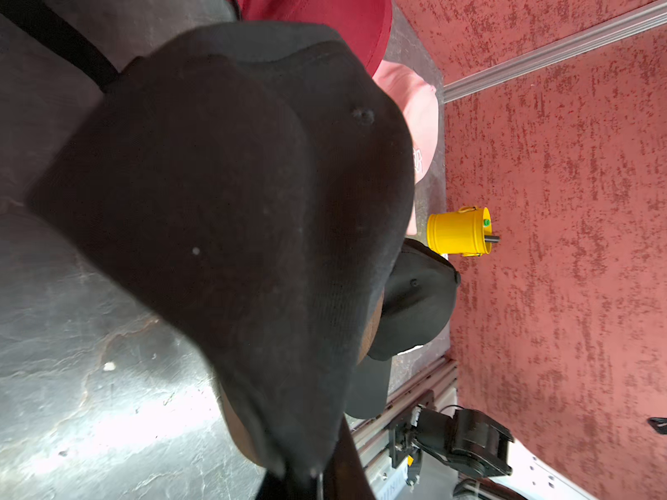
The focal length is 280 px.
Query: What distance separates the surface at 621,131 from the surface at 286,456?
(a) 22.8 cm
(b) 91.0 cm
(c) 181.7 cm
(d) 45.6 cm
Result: b
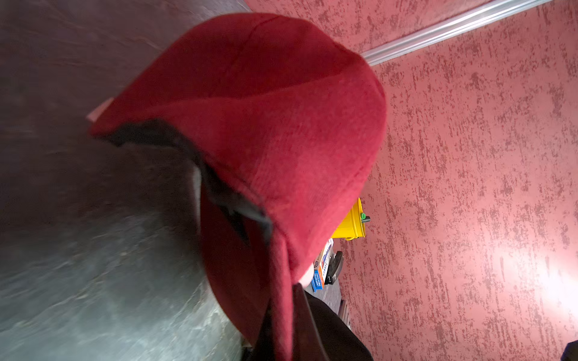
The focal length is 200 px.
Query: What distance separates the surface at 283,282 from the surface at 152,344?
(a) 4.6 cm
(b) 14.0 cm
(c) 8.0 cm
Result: b
